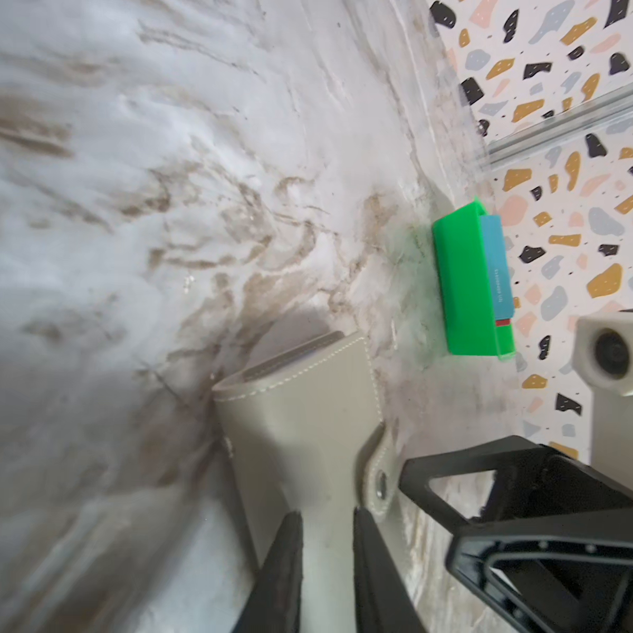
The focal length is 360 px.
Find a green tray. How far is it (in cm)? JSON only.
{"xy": [476, 337], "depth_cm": 29.2}
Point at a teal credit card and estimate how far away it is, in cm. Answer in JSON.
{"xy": [494, 240], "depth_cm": 31.2}
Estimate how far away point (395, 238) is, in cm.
24.7
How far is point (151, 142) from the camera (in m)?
0.105
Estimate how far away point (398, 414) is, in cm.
21.4
